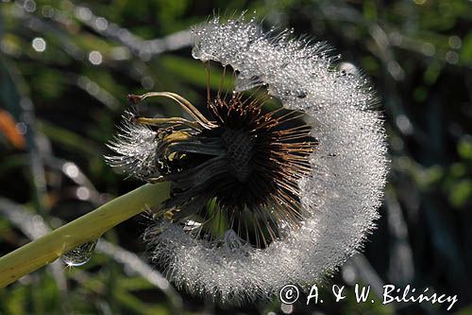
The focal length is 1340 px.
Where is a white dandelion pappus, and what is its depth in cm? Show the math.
Position in the image: (321, 190)
Endpoints: (253, 298), (318, 45)
Apparent span = √((318 - 253)² + (298 - 45)²) = 261 px
Real span ≈ 3.6 cm
Depth = focal length × real span / apparent span = 1340 × 3.6 / 261 = 18.5 cm
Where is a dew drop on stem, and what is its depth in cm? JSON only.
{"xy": [79, 254], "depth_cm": 18.6}
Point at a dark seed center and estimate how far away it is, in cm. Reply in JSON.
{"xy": [239, 152], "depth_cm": 18.8}
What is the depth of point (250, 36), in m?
0.192
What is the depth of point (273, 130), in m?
0.195
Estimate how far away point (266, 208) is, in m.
0.192
